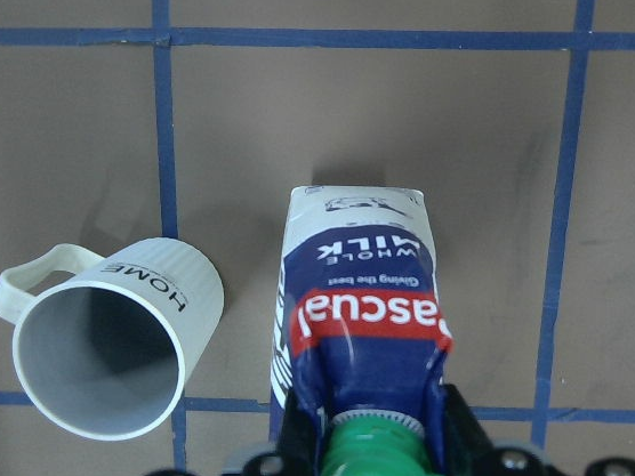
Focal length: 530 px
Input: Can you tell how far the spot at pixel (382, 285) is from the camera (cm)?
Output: 15.6
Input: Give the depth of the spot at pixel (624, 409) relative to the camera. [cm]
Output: 34.7
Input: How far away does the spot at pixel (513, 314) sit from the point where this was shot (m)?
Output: 0.336
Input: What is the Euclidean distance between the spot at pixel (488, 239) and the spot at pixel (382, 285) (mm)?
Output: 191
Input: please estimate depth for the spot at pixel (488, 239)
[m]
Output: 0.325
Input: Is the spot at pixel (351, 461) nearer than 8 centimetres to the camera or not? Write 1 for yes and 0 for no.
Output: 0
